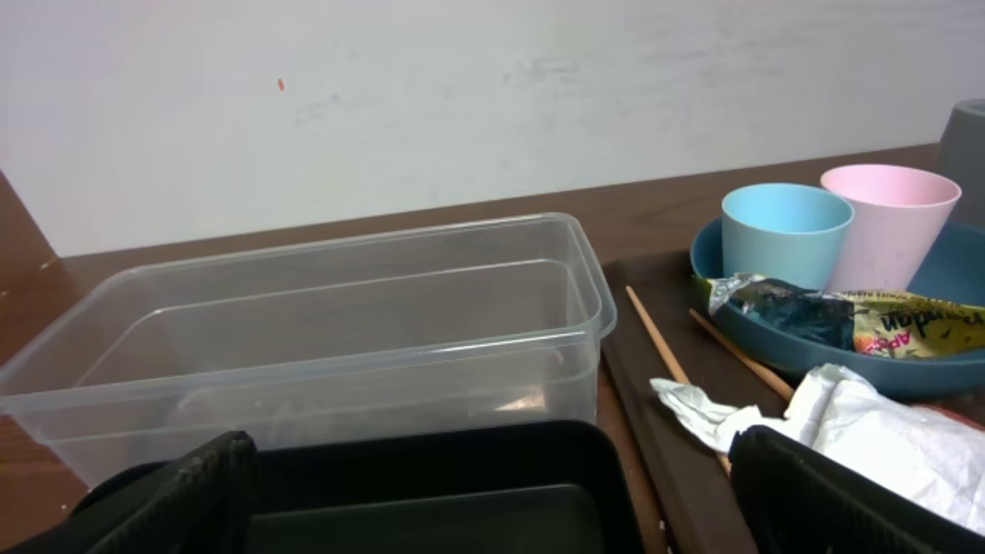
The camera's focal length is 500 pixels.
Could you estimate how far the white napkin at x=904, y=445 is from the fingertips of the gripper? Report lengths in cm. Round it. roughly 25 cm
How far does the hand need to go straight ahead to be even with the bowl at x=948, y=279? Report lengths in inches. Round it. roughly 9 in
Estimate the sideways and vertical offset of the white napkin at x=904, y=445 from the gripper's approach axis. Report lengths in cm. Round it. 20 cm to the right, 10 cm down
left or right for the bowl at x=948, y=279 right
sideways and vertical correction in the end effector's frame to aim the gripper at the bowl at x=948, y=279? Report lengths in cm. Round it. 31 cm to the right, 8 cm down
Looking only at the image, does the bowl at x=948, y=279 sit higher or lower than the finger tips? higher
